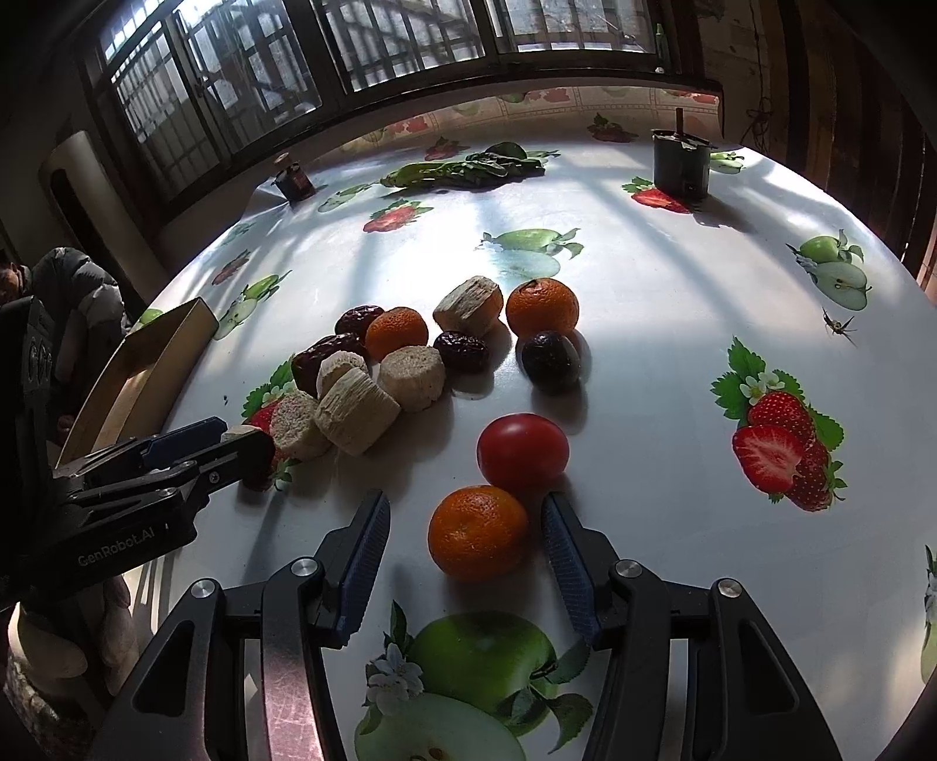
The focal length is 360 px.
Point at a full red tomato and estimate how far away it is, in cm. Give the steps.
Location: (522, 449)
Edge pixels: (480, 433), (563, 473)
Size in the image = √((563 - 480)² + (473 - 433)²) = 92 px
Physical size ≈ 3.2 cm
Distance from the camera = focal length × physical size / size in the image = 360 × 3.2 / 92 = 12.5 cm
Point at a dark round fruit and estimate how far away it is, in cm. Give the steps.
Location: (550, 360)
Edge pixels: (536, 335), (565, 392)
Size in the image = √((565 - 536)² + (392 - 335)²) = 64 px
Physical size ≈ 2.7 cm
Distance from the camera = focal length × physical size / size in the image = 360 × 2.7 / 64 = 15.2 cm
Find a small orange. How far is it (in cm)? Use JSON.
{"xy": [478, 531], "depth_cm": 10.2}
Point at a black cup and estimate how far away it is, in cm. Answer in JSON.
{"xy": [680, 164], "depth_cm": 22.5}
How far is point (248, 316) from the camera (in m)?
0.281
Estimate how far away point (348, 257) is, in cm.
29.1
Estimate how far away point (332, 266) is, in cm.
28.9
